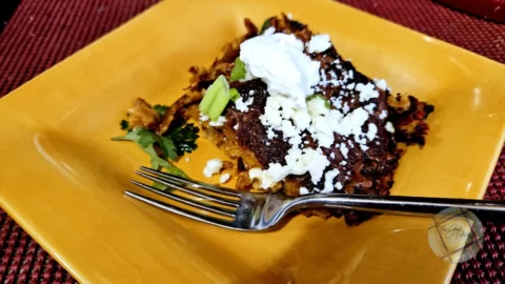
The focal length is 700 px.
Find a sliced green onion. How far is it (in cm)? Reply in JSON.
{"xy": [213, 94], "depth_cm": 32.0}
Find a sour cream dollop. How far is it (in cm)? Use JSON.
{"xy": [281, 65], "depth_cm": 30.6}
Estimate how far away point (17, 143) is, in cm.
29.9
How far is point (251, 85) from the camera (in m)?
0.32
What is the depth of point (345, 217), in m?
0.30
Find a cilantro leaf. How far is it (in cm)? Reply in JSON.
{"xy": [150, 149], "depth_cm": 32.8}
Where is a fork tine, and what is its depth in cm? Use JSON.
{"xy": [181, 211], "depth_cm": 29.8}
